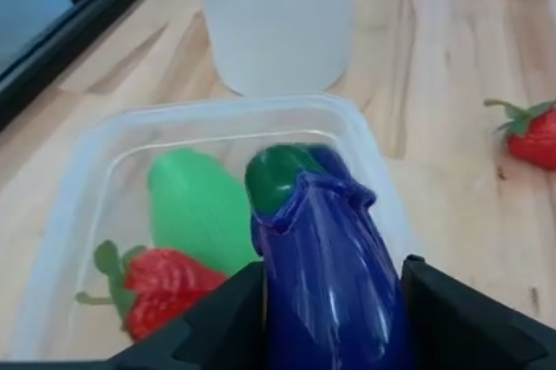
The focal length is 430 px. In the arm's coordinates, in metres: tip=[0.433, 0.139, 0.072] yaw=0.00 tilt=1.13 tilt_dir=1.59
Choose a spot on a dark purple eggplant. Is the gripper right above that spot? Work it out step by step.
Dark purple eggplant: pixel (319, 238)
Going straight down, the gripper lands at: (331, 278)
Error right in the image ~ -0.004 m
Error up in the image ~ -0.007 m (as if seen from straight overhead; perspective puts the point's pixel above the landing spot)
Image right, in the arm's axes = (cos(yaw), sin(yaw)) = (cos(0.00), sin(0.00)) = (1.000, 0.000)
Image up, in the arm's axes = (-sin(yaw), cos(yaw)) = (0.000, 1.000)
Move = error right * image right + error up * image up = -0.004 * (1.000, 0.000) + (-0.007) * (0.000, 1.000) = (-0.004, -0.007) m
Goal = tip + move = (0.433, 0.139) + (-0.004, -0.007) = (0.429, 0.132) m
Distance to move = sqrt((-0.004)**2 + (-0.007)**2) = 0.008 m
Lined up (within 0.02 m)? 0.008 < 0.02, so yes
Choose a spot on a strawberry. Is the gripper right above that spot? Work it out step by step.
Strawberry: pixel (162, 298)
Going straight down, the gripper lands at: (331, 278)
Error right in the image ~ -0.048 m
Error up in the image ~ 0.005 m (as if seen from straight overhead; perspective puts the point's pixel below the landing spot)
Image right, in the arm's axes = (cos(yaw), sin(yaw)) = (cos(0.00), sin(0.00)) = (1.000, 0.000)
Image up, in the arm's axes = (-sin(yaw), cos(yaw)) = (0.000, 1.000)
Move = error right * image right + error up * image up = -0.048 * (1.000, 0.000) + 0.005 * (0.000, 1.000) = (-0.048, 0.005) m
Goal = tip + move = (0.433, 0.139) + (-0.048, 0.005) = (0.385, 0.144) m
Distance to move = sqrt((-0.048)**2 + 0.005**2) = 0.048 m
Lined up (within 0.02 m)? 0.048 >= 0.02, so no
